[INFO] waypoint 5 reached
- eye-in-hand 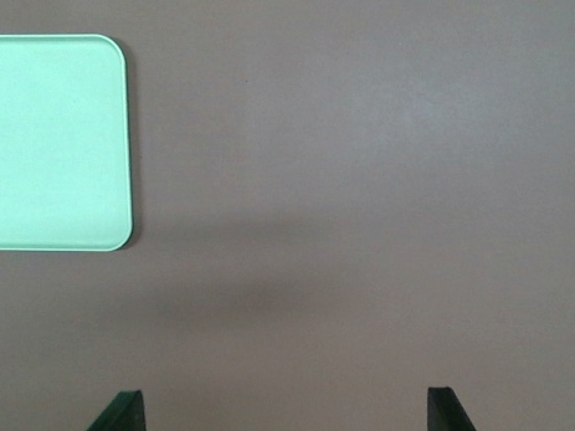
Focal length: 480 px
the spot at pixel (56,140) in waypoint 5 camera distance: 62.1 cm
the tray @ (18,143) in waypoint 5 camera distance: 62.5 cm
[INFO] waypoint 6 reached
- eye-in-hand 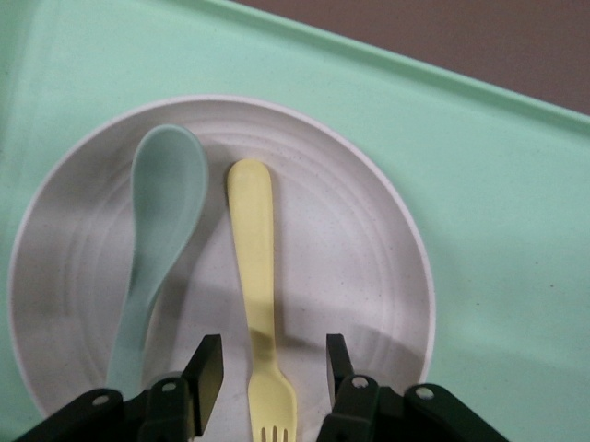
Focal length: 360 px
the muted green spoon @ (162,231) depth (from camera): 16.3 cm
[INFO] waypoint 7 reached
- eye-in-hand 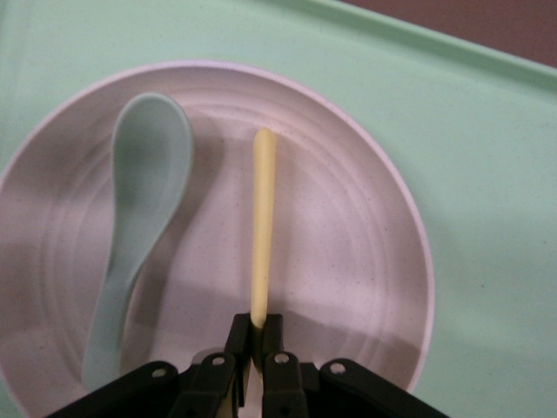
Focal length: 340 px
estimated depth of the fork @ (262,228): 15.0 cm
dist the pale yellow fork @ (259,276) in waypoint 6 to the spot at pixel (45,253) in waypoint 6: 10.2 cm
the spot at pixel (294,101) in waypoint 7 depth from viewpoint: 14.3 cm
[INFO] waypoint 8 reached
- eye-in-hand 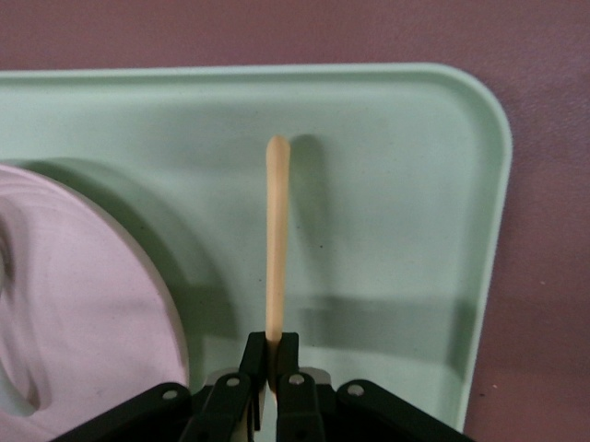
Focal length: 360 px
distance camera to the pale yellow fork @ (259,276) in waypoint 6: 17.2 cm
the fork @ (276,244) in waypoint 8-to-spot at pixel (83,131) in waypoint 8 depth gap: 3.5 cm
